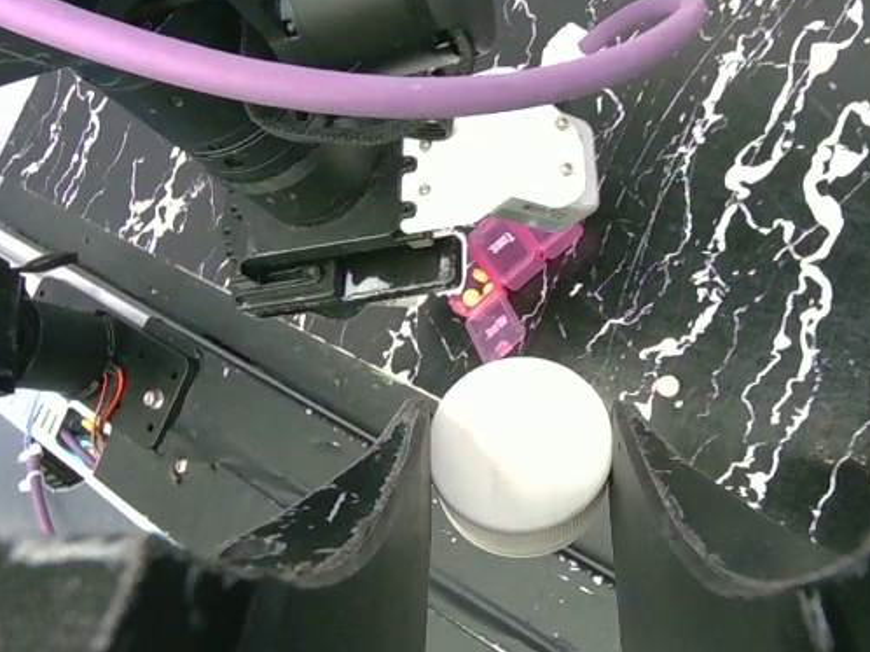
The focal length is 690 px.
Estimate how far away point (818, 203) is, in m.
0.346
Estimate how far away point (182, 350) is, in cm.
49.0
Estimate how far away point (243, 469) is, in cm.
44.6
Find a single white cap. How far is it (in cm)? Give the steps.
Pixel: (523, 465)
Endpoints: (521, 357), (521, 556)
Size in pixels = 556 - 357 = 199 px
Actual size ~ 4.0 cm
Distance from the camera = focal length * actual size / size in pixels = 690 * 4.0 / 199 = 13.9 cm
